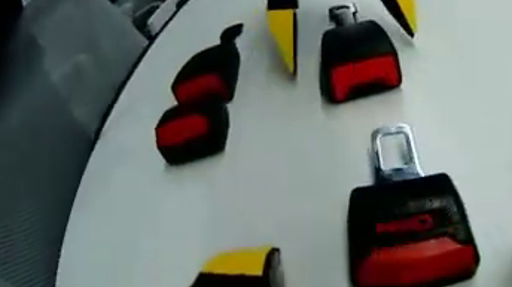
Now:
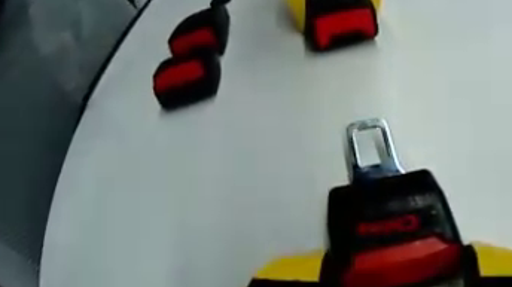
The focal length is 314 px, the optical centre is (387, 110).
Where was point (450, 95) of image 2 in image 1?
[480, 154]
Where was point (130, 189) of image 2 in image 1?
[137, 249]
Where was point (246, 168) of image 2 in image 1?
[255, 240]
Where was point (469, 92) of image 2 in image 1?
[501, 150]
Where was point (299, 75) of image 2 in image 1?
[312, 128]
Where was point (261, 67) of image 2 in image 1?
[271, 118]
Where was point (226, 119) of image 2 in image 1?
[234, 180]
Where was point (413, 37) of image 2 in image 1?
[437, 81]
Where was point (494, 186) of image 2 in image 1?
out of view
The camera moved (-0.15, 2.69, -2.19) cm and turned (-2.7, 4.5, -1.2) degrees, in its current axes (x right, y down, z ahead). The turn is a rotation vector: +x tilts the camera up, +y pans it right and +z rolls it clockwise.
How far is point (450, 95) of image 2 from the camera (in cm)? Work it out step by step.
Match in image 1: (480, 154)
Lens distortion: small
With the camera's turn undone = (480, 154) rotated by (2.7, -4.5, 1.2) degrees = (453, 140)
Parallax in y = 140 - 95 = 45 px
Pixels from centre = 140 - 110 = 30 px
Depth = (focal length * move down - pixels from centre * move ahead) / parallax = (314 * 2.69 - 30 * (-2.19)) / 45 = (844.66 - (-65.7)) / 45 = 910.36 / 45 = 20.2 cm
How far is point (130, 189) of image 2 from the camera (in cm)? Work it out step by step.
Match in image 1: (137, 249)
Lens distortion: too large to triangulate
Depth ≈ 15.0 cm
